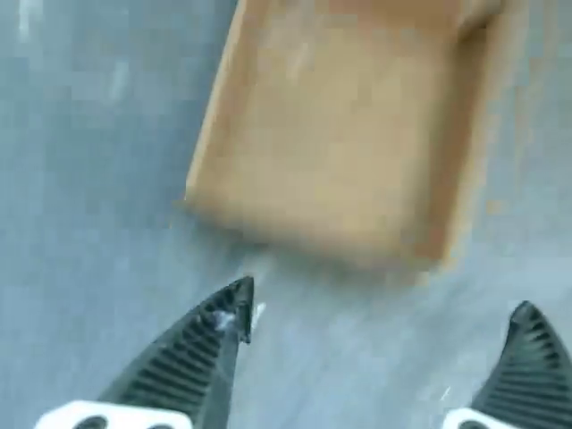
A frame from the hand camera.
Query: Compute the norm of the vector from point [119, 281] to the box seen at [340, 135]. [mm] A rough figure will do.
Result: 166 mm
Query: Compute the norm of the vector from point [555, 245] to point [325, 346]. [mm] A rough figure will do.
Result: 160 mm
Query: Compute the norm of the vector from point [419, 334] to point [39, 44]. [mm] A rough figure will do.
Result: 307 mm
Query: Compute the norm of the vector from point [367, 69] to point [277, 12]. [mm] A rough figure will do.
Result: 69 mm
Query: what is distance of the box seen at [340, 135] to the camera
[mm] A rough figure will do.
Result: 262 mm
